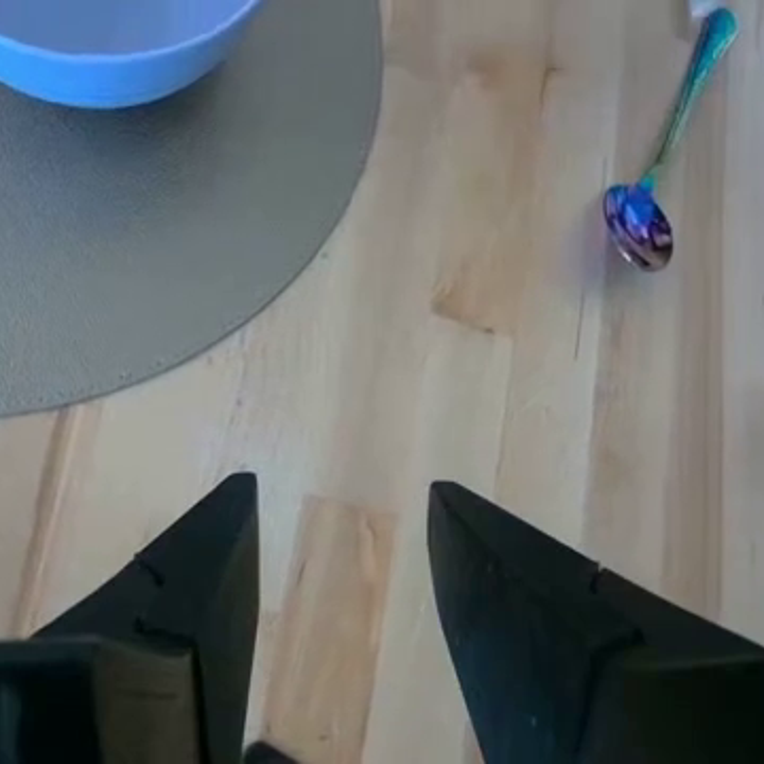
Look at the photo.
My fingers need to get to the bowl at (130, 64). Left or right, up or down, forward or back, by how much each? (in centimeters) A rough figure will do. Leave out the unit. Count right and down and forward as positive.
[-6, -8, +15]

My fingers need to get to the slim blue utensil handle at (712, 39). Left or right, up or down, forward or back, by how much each? (in centimeters) A rough figure will do. Leave out the unit. Use signs: + is right and down and forward.
[+23, -11, +34]

